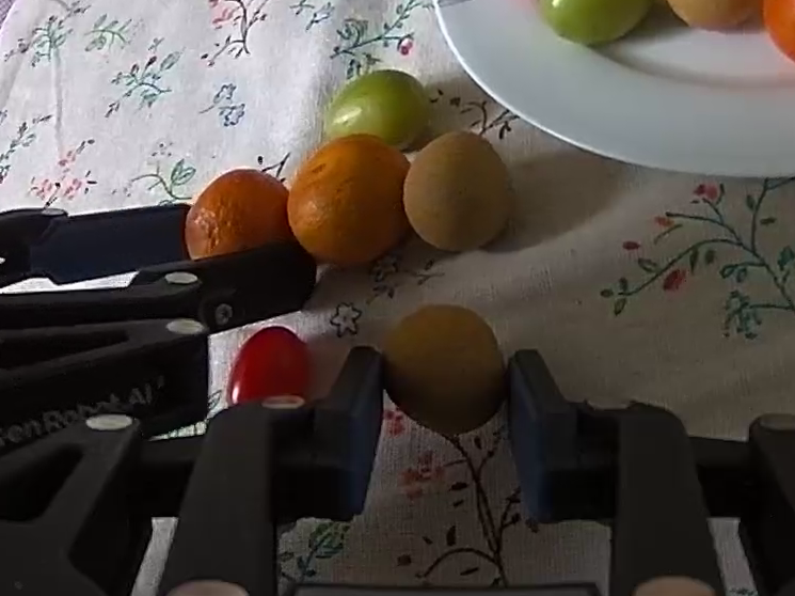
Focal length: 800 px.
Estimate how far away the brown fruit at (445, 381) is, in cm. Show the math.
Real size ≈ 2.4 cm
Endpoints: (438, 305), (451, 434)
Apparent size = sqrt((451 - 438)^2 + (434 - 305)^2) = 130 px
Distance = focal length * real size / apparent size = 800 * 2.4 / 130 = 14.8 cm
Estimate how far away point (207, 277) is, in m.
0.183
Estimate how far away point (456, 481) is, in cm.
16.8
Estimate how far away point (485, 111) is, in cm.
22.9
